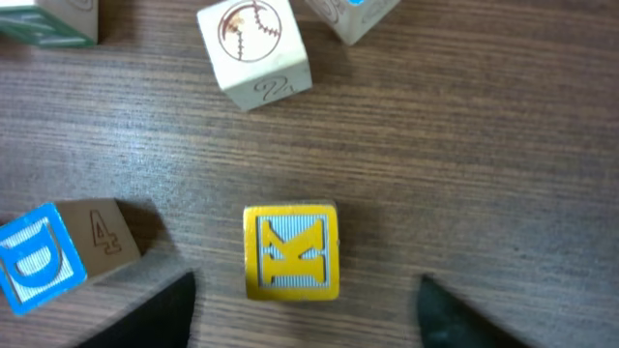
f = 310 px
Estimate the yellow cube at [291, 230]'s real width, not how big it looks in the image.

29 mm

What's the distance to the white cube at [248, 27] from the camera position?

102 mm

